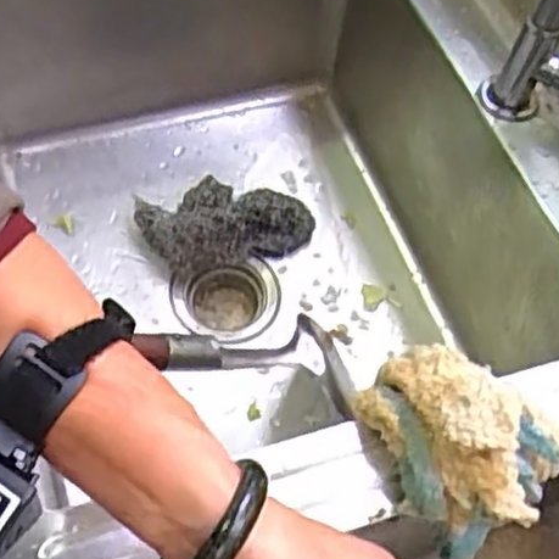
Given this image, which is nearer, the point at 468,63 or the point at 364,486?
the point at 364,486

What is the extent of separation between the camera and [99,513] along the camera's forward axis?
501 mm

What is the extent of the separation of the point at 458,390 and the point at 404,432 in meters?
0.045

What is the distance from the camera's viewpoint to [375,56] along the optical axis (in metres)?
0.932

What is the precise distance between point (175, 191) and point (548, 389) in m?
0.520

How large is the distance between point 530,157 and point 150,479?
1.507 feet

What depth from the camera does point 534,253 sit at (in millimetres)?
691

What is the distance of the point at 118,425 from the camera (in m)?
0.348

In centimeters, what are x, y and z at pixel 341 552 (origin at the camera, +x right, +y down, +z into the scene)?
(2.5, 11.3, 35.7)

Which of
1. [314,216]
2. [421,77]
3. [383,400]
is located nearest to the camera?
[383,400]

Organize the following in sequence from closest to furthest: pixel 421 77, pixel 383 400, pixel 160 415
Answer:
1. pixel 160 415
2. pixel 383 400
3. pixel 421 77

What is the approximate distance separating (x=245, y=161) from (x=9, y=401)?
662 millimetres

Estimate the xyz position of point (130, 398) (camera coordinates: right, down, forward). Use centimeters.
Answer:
(-6.3, 5.0, 35.1)

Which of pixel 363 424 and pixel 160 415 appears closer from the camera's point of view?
pixel 160 415

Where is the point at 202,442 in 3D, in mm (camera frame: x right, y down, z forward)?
(-32, 68, 352)

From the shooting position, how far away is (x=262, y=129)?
0.995 meters

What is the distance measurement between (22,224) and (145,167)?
23.83 inches

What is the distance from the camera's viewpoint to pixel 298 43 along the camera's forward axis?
3.267 feet

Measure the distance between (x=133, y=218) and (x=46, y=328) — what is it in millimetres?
554

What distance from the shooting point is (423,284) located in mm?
894

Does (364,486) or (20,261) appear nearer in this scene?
(20,261)

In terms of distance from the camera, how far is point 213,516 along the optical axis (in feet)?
1.128

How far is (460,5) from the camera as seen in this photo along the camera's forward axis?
2.662 ft
